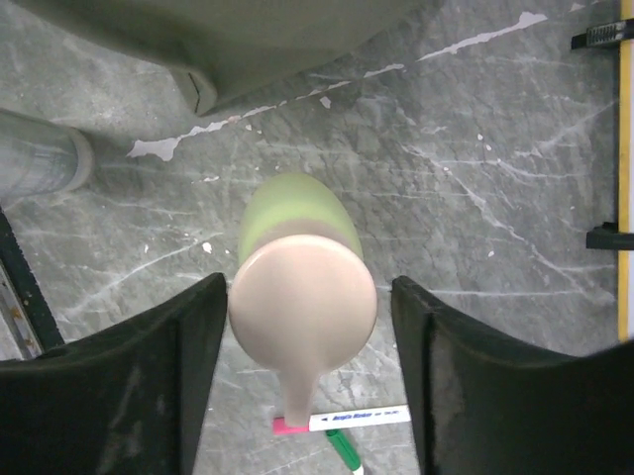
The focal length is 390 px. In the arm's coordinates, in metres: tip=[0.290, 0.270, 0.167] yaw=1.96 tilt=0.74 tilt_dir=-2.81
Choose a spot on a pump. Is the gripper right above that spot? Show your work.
Pump: pixel (302, 308)
Spot straight below the gripper: (316, 278)
Error right in the picture ~ -0.005 m
Error up in the picture ~ -0.002 m
Picture right, in the arm's axes = (cos(yaw), sin(yaw)) = (cos(1.96), sin(1.96)) = (-0.379, 0.925)
Picture up, in the arm's axes = (-sin(yaw), cos(yaw)) = (-0.925, -0.379)
Move = error right * picture right + error up * picture up = -0.005 * (-0.379, 0.925) + (-0.002) * (-0.925, -0.379) = (0.004, -0.004) m
Target = tip + move = (0.290, 0.270) + (0.004, -0.004) = (0.294, 0.266) m
Distance to move = sqrt(0.004**2 + (-0.004)**2) = 0.006 m
Lined up (within 0.02 m)? 0.006 < 0.02, so yes
